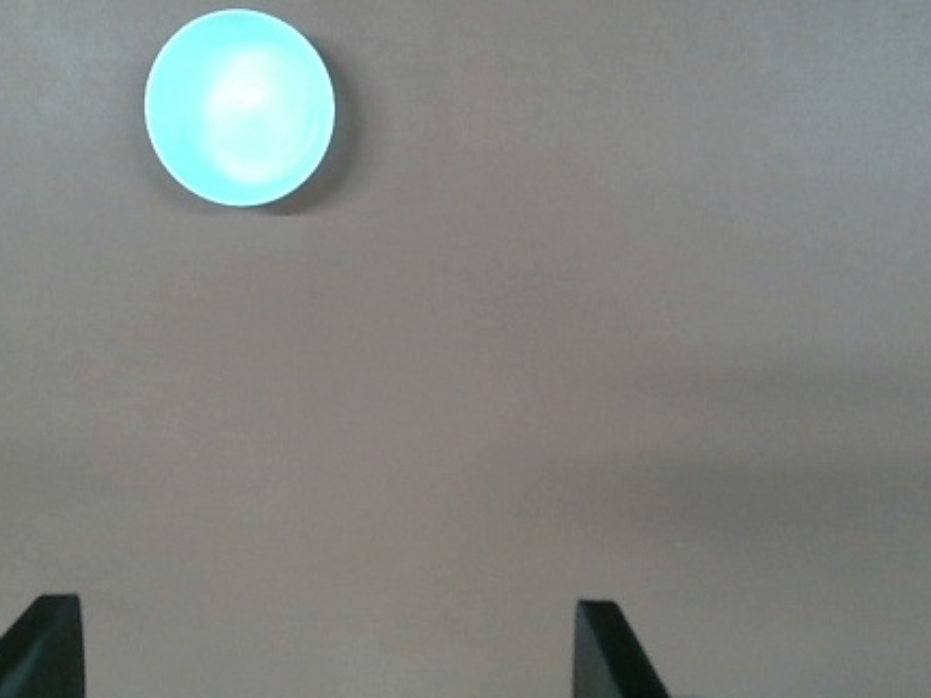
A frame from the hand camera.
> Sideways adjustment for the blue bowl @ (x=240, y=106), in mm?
left: 86
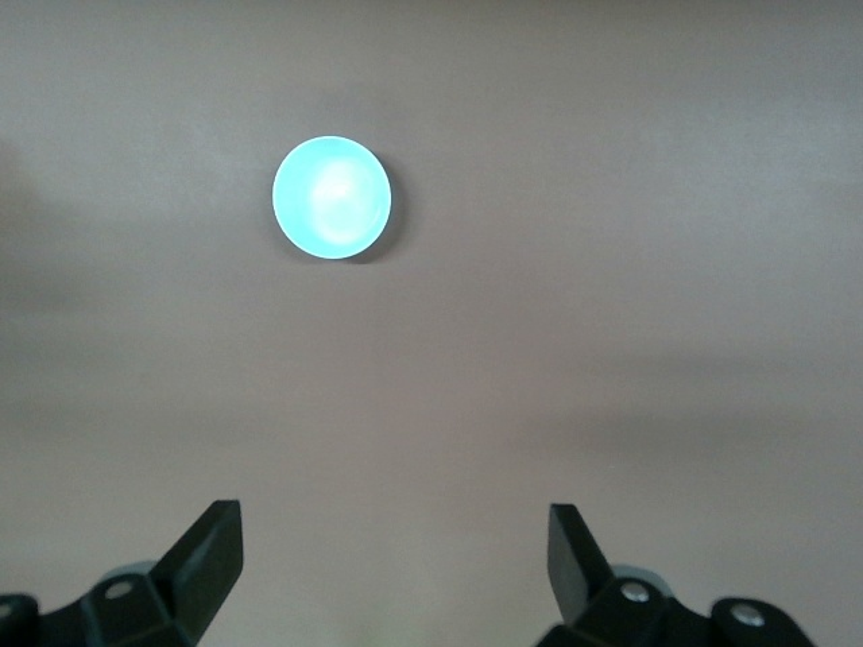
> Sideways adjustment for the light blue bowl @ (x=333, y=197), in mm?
left: 93
